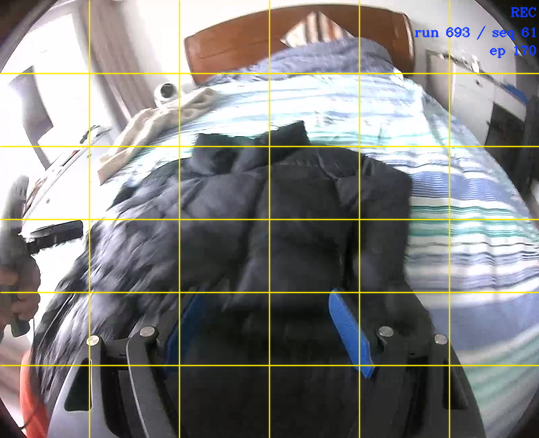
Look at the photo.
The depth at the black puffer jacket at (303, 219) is 7.2 inches.
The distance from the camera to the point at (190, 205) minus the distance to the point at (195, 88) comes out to -43.5 inches.
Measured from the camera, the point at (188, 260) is 7.0 inches away.
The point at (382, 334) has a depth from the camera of 2.7 inches.
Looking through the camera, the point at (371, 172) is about 9.1 inches away.
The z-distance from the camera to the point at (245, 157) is 11.9 inches.
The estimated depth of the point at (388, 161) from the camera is 11.0 inches.
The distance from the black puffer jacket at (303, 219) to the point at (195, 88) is 68.4 inches.
